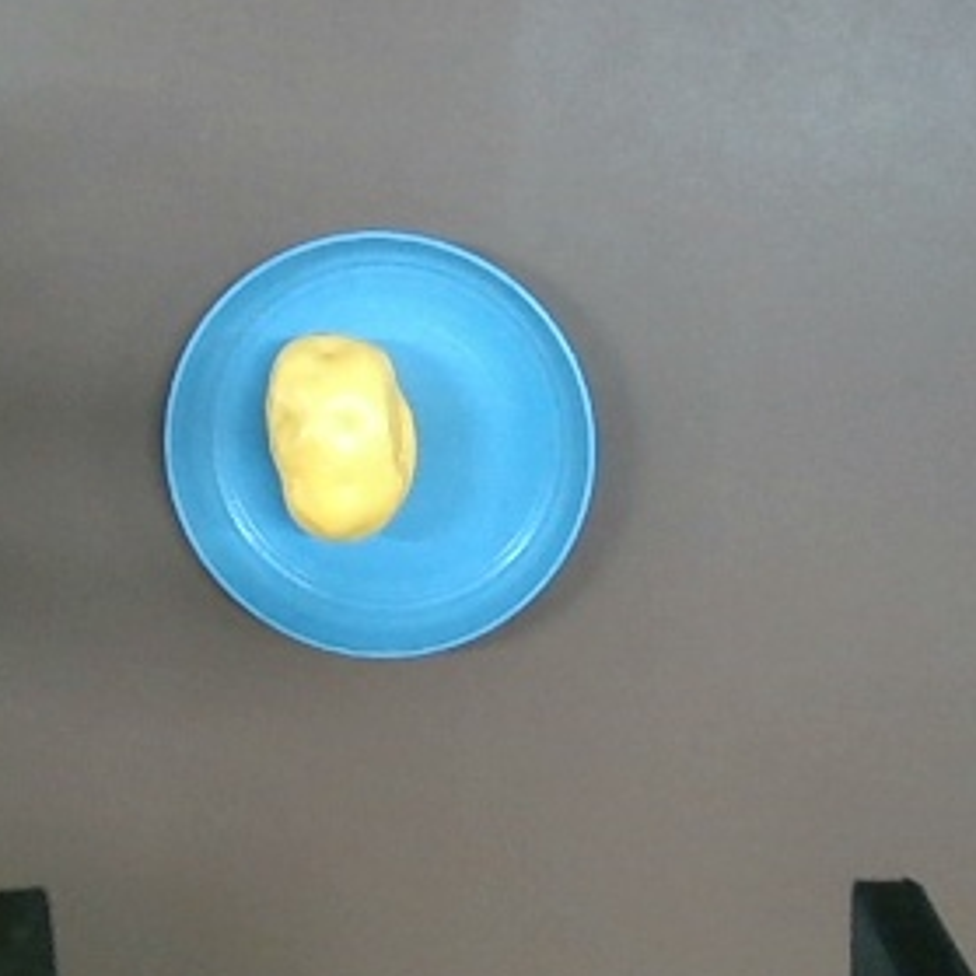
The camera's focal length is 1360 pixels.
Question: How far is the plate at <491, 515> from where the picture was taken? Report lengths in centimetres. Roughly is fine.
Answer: Around 64 centimetres.

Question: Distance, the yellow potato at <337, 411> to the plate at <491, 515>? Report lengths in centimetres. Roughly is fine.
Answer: Straight line: 10 centimetres.

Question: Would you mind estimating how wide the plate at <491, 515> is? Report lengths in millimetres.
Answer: About 201 millimetres.

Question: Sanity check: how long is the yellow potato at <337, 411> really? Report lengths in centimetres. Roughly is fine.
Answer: I make the yellow potato at <337, 411> about 9 centimetres.

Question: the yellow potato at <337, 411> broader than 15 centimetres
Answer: No

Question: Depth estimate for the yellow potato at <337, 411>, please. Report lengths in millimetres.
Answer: It's about 584 millimetres away.

